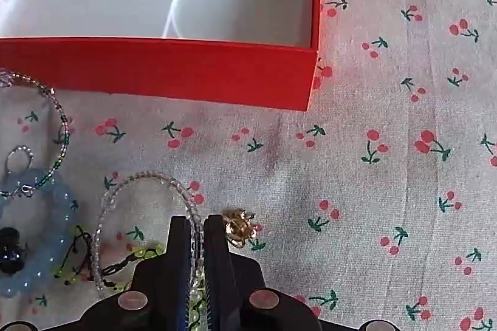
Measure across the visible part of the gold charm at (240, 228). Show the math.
True size: about 1.7 cm
Opposite edges: (237, 209), (243, 246)
Size in the image = sqrt((243 - 237)^2 + (246 - 209)^2) = 37 px
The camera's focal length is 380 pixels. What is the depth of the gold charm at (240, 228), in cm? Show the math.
Depth = focal length * true size / size in the image = 380 * 1.7 / 37 = 17.5 cm
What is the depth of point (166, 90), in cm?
18.1
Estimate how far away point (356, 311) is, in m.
0.133
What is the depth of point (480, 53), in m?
0.160
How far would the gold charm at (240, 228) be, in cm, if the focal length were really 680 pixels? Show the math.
Depth = focal length * true size / size in the image = 680 * 1.7 / 37 = 31.2 cm
